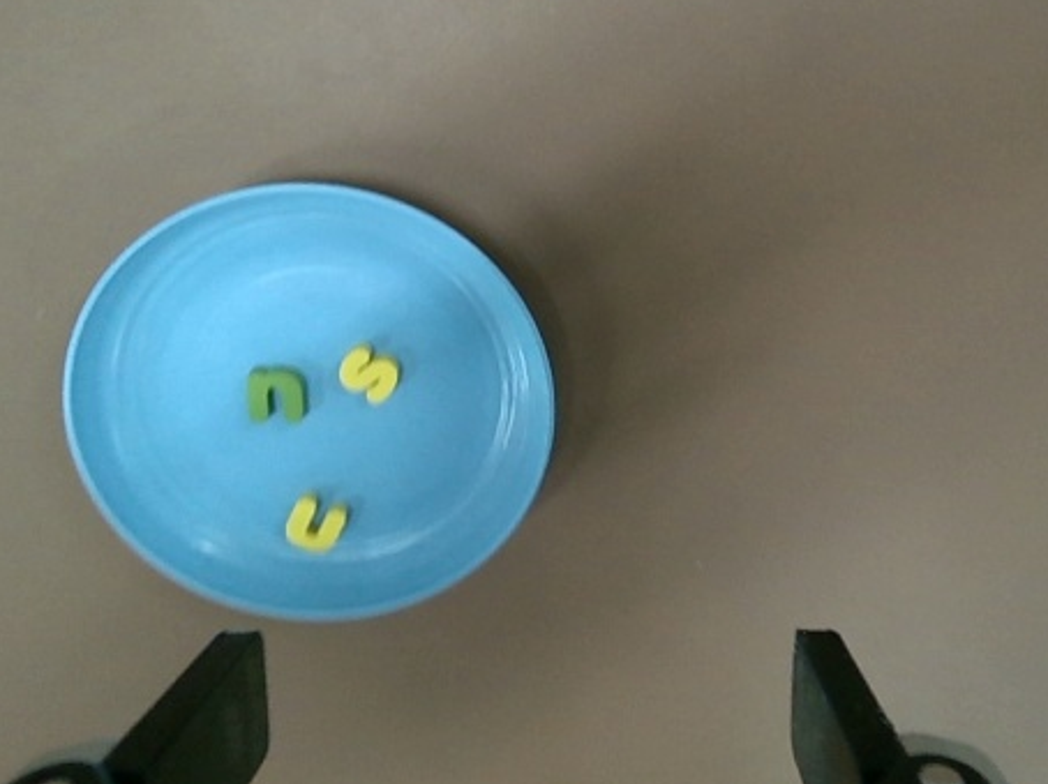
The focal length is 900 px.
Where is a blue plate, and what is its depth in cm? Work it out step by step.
Location: (292, 277)
Edges: (65, 402), (552, 402)
Size in the image = 552 - 65 = 487 px
Actual size ≈ 19.7 cm
Distance from the camera = focal length · actual size / size in the image = 900 · 19.7 / 487 = 36.4 cm
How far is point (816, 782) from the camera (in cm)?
13.4
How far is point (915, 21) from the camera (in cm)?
38.0
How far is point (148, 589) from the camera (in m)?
0.411
